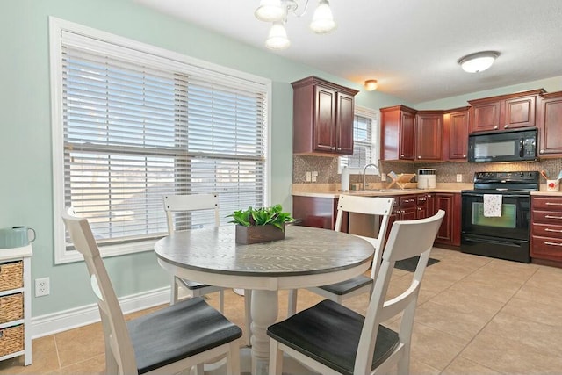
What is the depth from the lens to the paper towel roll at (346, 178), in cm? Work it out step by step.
Edge pixels: (345, 166), (345, 191)
Actual size parallel to the image plane: about 34.0 cm
Apparent size = 191 - 166 = 25 px
Focal length: about 300 px
Distance from the camera = focal length * actual size / apparent size = 300 * 34.0 / 25 = 408.0 cm
